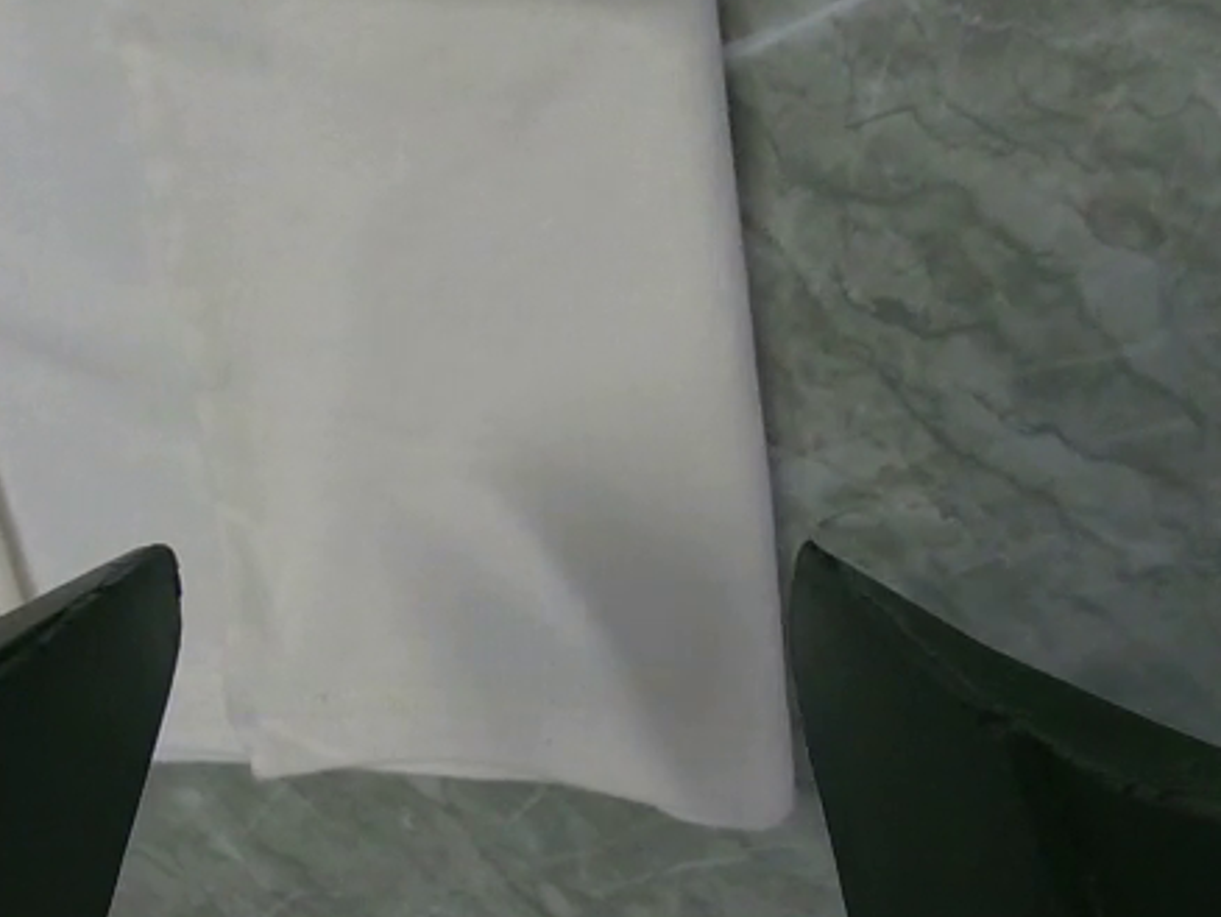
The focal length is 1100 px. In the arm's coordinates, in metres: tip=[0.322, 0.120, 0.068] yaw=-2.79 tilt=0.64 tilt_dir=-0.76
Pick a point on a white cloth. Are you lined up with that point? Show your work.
White cloth: at (319, 271)
Going straight down, the gripper lands at: (583, 458)
Gap right in the image ≈ -0.050 m
Gap up in the image ≈ 0.031 m
Image right, in the arm's axes = (cos(yaw), sin(yaw)) = (cos(-2.79), sin(-2.79)) = (-0.939, -0.344)
Image up, in the arm's axes = (-sin(yaw), cos(yaw)) = (0.344, -0.939)
Move = gap right × image right + gap up × image up = -0.050 × (-0.939, -0.344) + 0.031 × (0.344, -0.939) = (0.058, -0.012) m
Goal = tip + move = (0.322, 0.120) + (0.058, -0.012) = (0.380, 0.108) m
Distance to move = √(0.058² + (-0.012)²) = 0.059 m
Lined up (within 0.02 m)? 0.059 ≥ 0.02, so no
